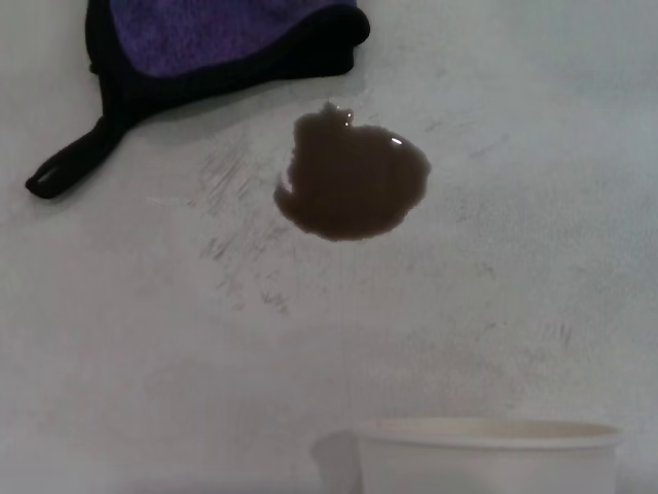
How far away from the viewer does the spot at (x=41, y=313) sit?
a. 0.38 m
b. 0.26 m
b
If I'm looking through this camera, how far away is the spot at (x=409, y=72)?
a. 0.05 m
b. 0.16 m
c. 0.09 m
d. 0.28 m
d
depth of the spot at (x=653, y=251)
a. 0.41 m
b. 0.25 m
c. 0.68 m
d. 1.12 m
b
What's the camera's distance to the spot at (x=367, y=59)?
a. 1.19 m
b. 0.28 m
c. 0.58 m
b
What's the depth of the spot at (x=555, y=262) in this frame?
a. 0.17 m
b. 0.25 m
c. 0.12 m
b
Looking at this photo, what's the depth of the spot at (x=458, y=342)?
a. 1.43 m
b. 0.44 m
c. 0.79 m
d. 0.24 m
d
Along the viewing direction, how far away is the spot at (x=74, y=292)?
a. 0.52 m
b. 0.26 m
b
